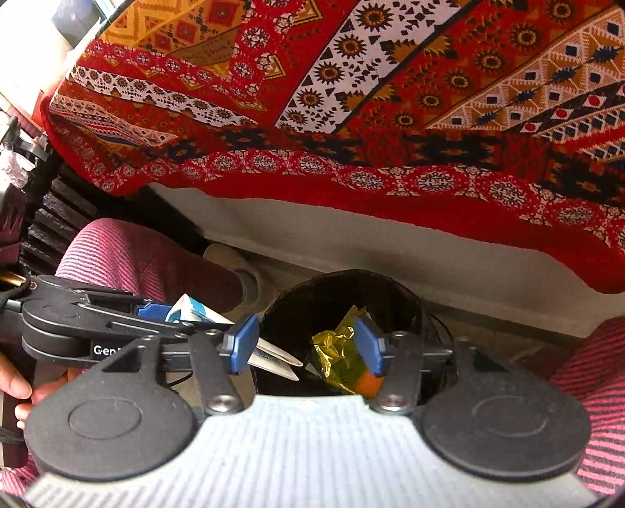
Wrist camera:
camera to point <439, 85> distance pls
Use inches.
4.7 in

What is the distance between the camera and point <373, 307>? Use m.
0.482 m

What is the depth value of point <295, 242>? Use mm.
571 mm

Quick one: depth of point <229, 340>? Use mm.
95 mm

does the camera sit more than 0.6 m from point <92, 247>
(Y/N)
N

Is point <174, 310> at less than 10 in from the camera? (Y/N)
Y

